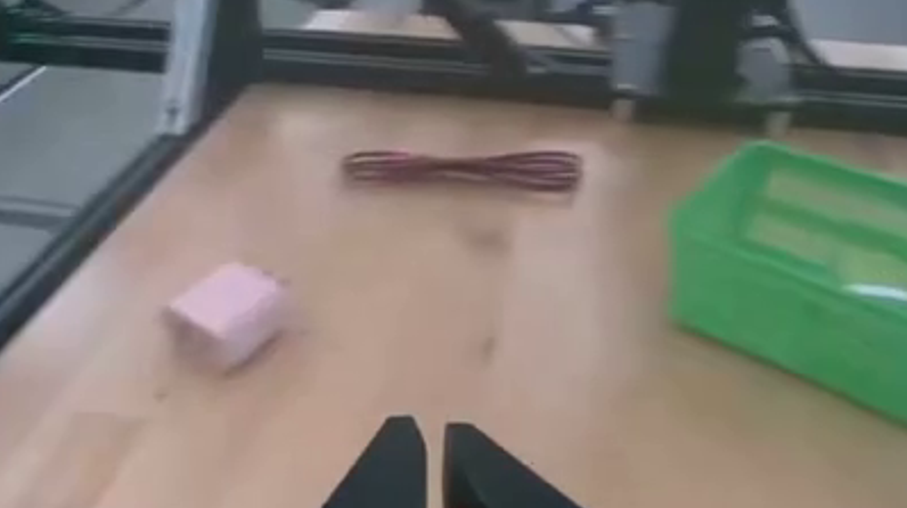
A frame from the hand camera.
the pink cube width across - 5.4 cm
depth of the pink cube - 33.0 cm
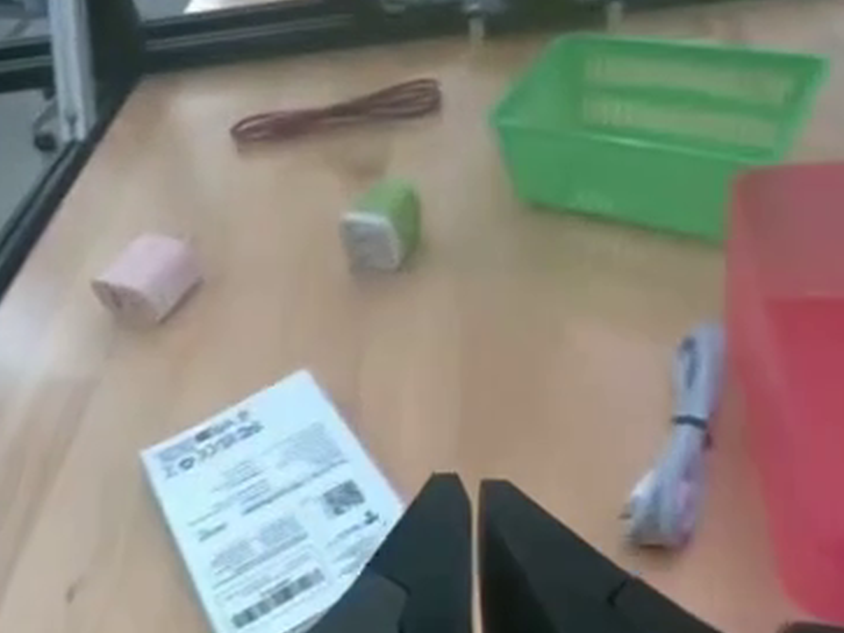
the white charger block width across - 5.3 cm
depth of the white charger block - 40.0 cm
